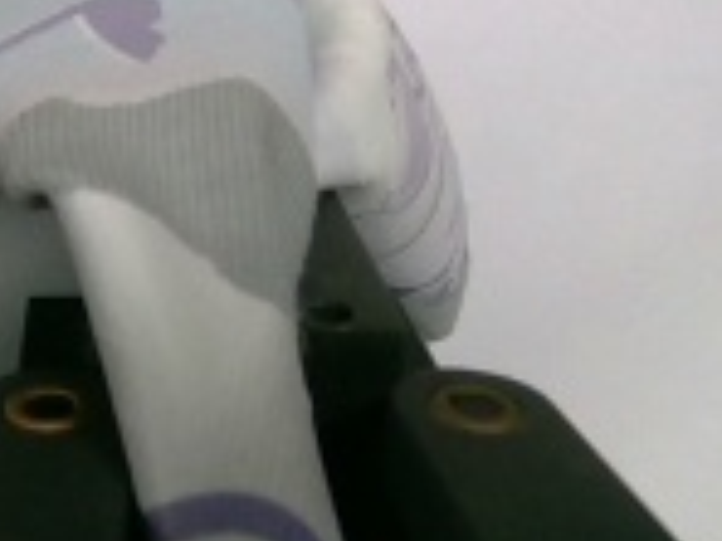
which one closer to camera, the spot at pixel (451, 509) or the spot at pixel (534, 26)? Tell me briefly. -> The spot at pixel (451, 509), by the look of it.
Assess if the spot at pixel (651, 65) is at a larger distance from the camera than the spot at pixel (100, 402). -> Yes
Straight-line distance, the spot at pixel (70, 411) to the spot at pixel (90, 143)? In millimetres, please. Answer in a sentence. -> The distance is about 20 mm.
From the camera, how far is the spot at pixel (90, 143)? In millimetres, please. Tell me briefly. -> Looks like 76 mm.
